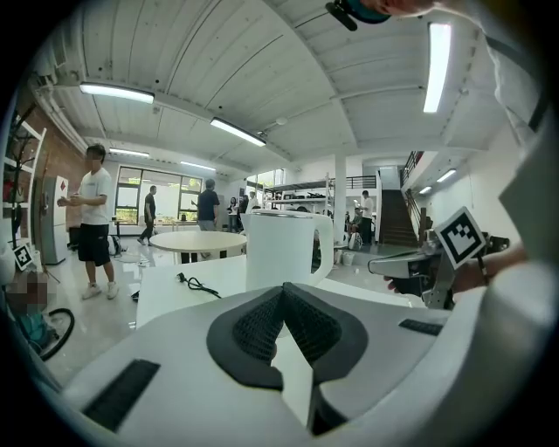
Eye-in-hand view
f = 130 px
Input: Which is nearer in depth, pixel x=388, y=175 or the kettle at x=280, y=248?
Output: The kettle at x=280, y=248.
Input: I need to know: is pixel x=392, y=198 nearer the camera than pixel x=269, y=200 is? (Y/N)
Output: N.
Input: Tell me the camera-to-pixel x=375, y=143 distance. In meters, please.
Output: ~2.24m.
